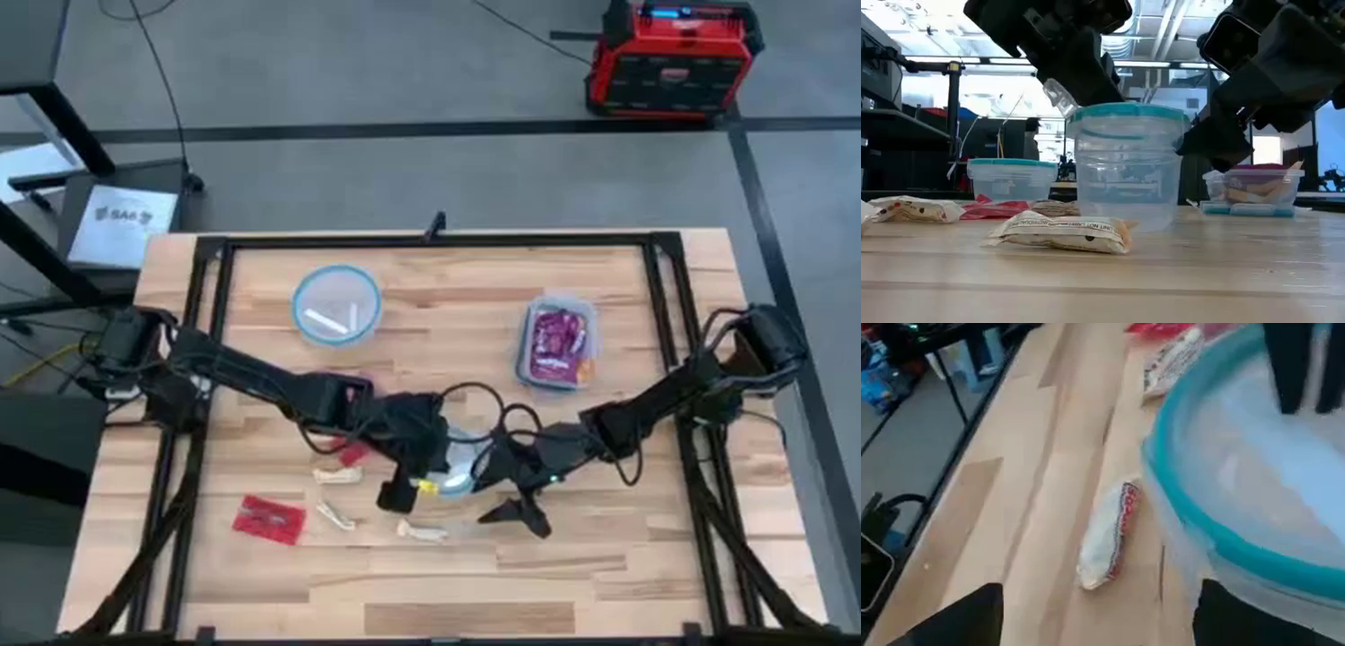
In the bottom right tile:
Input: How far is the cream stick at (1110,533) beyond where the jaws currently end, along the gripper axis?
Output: 4.2 in.
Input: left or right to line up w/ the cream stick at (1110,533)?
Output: Right.
